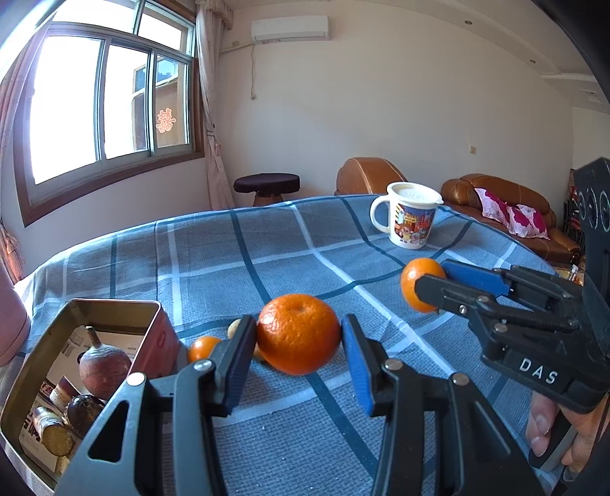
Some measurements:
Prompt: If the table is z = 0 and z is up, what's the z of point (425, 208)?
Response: 8.0 cm.

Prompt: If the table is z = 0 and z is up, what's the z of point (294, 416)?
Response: 0.0 cm.

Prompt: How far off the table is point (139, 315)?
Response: 2.5 cm.

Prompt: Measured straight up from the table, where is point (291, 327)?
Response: 8.6 cm.

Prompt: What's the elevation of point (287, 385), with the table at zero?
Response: 0.0 cm.

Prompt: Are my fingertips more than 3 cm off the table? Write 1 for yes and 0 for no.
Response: 1.

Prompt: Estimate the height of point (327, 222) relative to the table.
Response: 2.8 cm.

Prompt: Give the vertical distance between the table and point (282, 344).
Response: 8.1 cm.

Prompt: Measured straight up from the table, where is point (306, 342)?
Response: 8.2 cm.

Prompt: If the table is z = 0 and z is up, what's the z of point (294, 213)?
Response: 4.4 cm.

